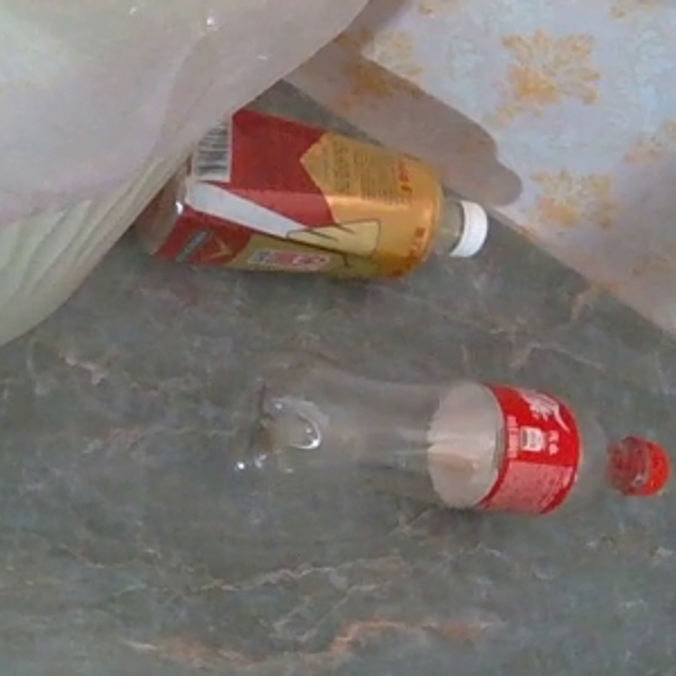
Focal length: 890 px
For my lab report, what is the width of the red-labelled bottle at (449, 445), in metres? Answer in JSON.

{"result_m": 0.058}

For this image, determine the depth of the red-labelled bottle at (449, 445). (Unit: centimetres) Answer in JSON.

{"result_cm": 40.3}

